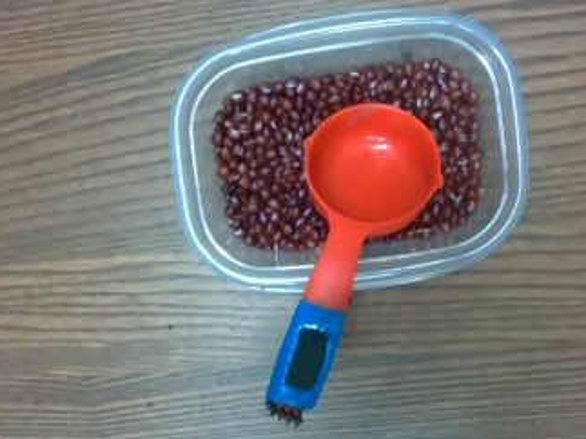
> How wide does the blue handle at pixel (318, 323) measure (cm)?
Around 2.2cm, I'd say.
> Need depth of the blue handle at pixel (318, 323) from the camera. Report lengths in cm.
About 25.9cm from the camera.
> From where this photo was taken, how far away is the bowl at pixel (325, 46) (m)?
0.268m, roughly.
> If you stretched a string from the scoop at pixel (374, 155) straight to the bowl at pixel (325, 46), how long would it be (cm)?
Estimated: 5.6cm.
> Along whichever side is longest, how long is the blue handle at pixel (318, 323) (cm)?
Looks like 4.4cm.
